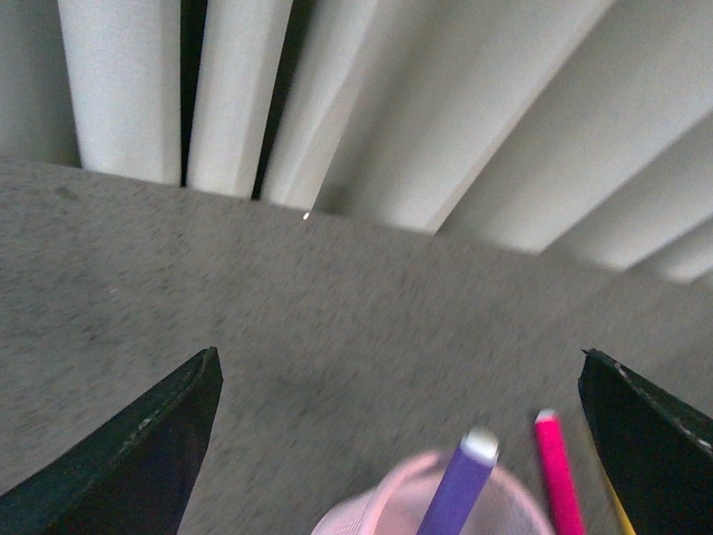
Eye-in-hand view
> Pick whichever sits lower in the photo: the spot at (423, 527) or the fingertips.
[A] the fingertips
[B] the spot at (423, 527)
B
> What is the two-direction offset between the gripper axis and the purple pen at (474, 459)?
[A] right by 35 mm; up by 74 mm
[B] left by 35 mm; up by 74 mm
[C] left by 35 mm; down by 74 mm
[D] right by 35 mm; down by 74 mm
D
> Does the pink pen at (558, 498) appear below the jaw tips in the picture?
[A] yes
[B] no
A
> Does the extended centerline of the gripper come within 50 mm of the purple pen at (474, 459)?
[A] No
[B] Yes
A
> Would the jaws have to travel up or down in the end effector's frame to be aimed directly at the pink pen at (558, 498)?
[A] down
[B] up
A
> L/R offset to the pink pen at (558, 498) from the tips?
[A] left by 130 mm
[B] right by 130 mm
B
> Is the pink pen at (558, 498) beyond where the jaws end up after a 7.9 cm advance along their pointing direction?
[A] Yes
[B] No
A
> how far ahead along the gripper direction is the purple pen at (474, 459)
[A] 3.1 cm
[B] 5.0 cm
A
